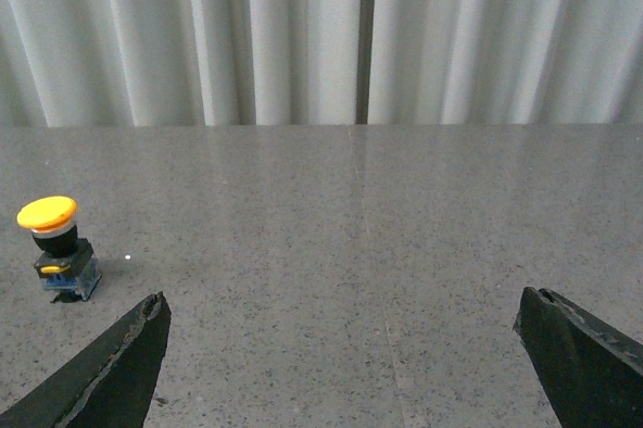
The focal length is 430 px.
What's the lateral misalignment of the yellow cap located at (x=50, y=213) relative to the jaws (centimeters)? 18.6 cm left
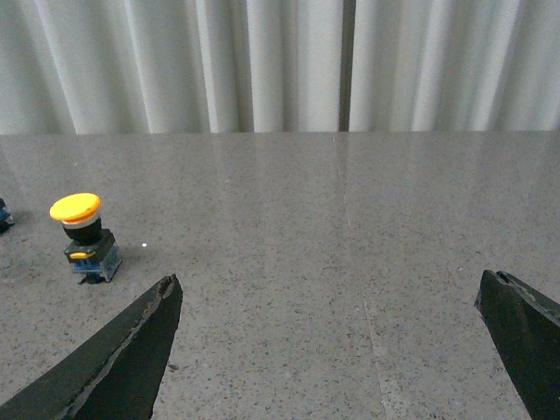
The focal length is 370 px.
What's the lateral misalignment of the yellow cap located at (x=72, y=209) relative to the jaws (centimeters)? 19.0 cm left
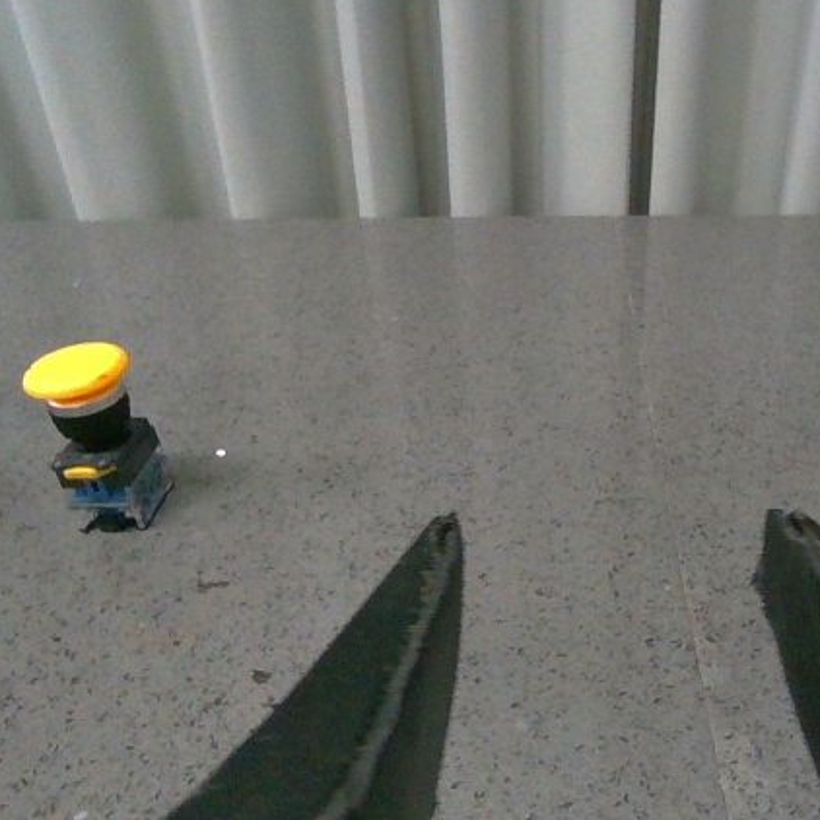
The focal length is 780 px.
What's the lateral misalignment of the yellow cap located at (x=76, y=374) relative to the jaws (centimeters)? 18.8 cm left
